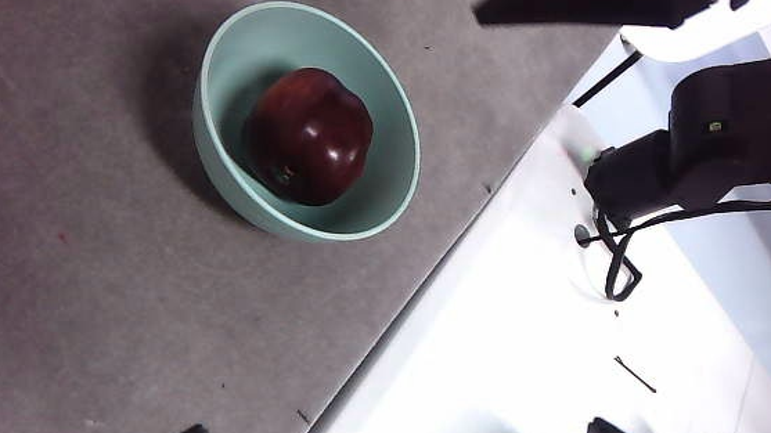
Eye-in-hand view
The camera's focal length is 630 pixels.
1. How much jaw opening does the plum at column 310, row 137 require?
Maybe 6.2 cm.
